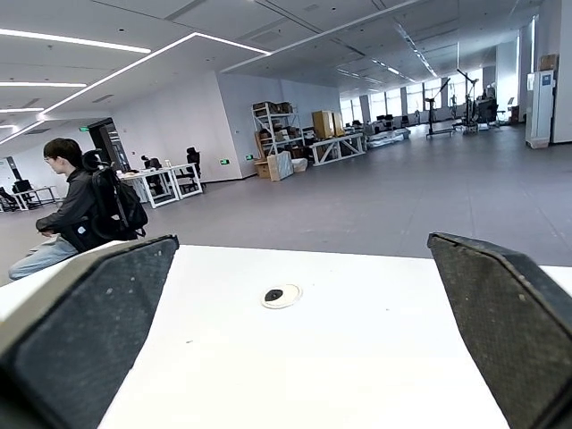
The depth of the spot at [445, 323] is 28.1 cm.
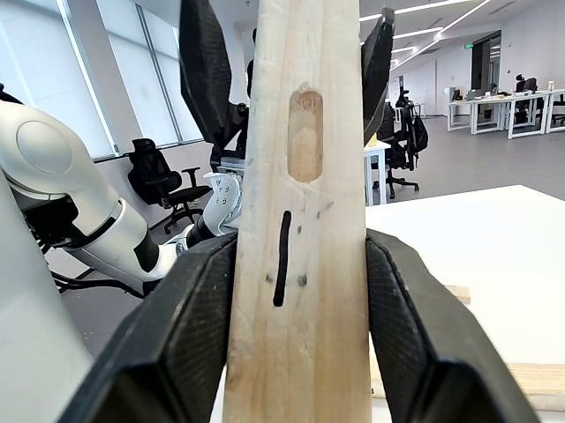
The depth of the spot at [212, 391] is 6.9 cm.
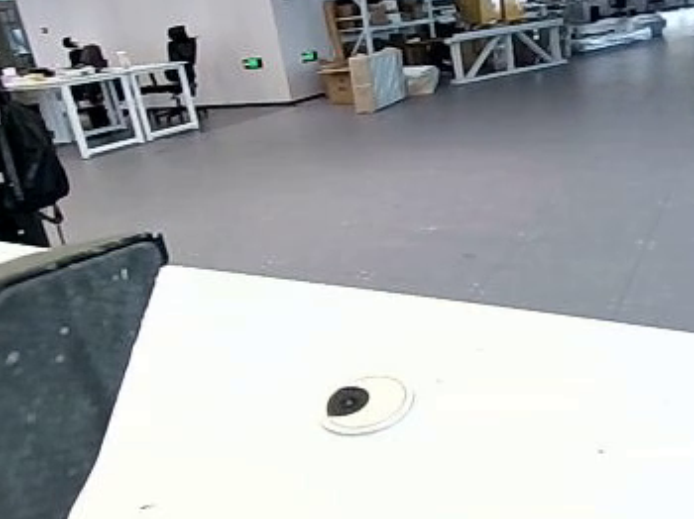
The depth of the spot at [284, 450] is 36.3 cm.
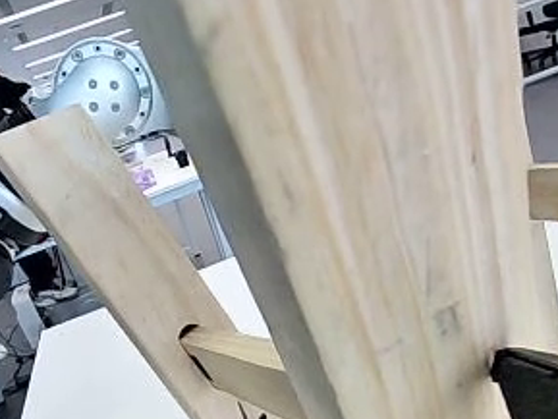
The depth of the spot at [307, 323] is 8.5 cm.
